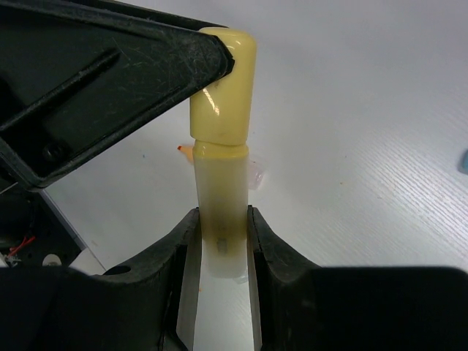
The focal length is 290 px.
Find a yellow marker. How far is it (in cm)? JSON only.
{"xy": [220, 107], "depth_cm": 10.8}
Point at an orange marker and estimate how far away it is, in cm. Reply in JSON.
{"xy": [186, 149], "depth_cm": 32.9}
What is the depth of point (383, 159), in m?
0.275
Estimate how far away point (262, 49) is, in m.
0.321
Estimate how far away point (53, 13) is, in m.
0.090
